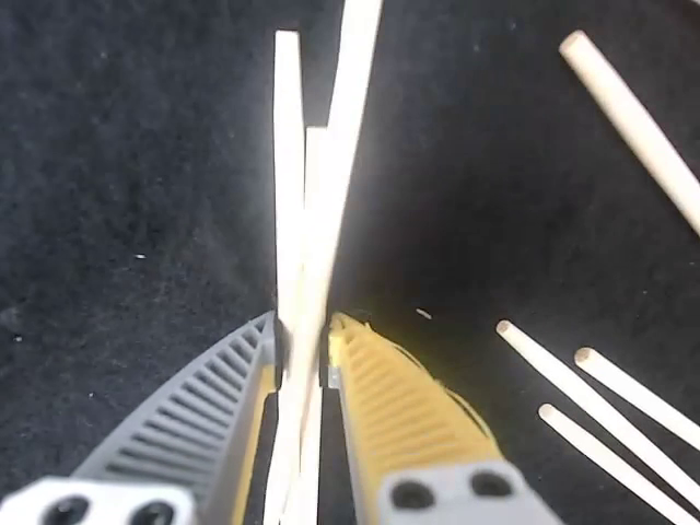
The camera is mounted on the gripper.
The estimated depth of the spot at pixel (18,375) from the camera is 13.5cm.
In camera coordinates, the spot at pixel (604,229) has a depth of 13.2cm.
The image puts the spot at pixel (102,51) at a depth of 11.0cm.
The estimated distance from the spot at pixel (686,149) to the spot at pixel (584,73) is 3.3cm.
